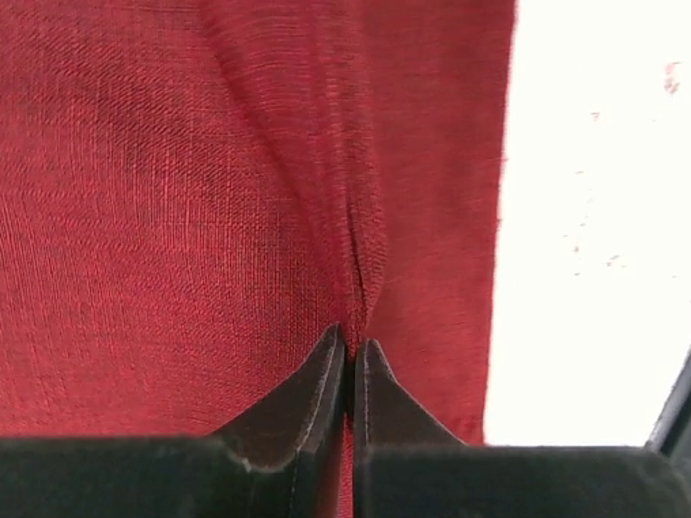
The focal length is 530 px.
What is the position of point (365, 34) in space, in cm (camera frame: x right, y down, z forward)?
(0.6, -7.0, 16.9)

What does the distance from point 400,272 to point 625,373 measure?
11.6 centimetres

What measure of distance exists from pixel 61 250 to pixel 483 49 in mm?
152

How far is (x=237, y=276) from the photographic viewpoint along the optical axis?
18.3 centimetres

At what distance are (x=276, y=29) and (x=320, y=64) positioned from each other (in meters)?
0.016

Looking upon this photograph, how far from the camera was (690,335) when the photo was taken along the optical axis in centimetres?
22.1

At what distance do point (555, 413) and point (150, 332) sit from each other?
0.552 feet

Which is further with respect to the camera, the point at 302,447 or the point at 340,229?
the point at 340,229

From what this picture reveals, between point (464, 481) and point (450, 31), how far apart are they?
0.552ft

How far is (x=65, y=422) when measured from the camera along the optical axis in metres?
0.191

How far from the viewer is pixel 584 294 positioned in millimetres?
209

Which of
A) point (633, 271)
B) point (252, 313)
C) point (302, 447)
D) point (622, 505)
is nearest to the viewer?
point (622, 505)

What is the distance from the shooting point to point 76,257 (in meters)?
0.177

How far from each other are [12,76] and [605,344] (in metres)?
0.232

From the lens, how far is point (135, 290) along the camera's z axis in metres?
0.181

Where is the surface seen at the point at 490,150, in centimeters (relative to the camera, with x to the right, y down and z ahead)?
(5.1, -3.8, 18.6)

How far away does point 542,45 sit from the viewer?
0.180m

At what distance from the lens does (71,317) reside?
18.2 cm

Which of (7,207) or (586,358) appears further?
(586,358)

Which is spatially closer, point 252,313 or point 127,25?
point 127,25

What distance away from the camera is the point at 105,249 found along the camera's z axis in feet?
0.581

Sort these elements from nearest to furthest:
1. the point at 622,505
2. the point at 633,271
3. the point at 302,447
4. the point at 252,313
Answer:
1. the point at 622,505
2. the point at 302,447
3. the point at 252,313
4. the point at 633,271

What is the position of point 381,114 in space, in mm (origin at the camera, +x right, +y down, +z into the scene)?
(12, -47, 176)
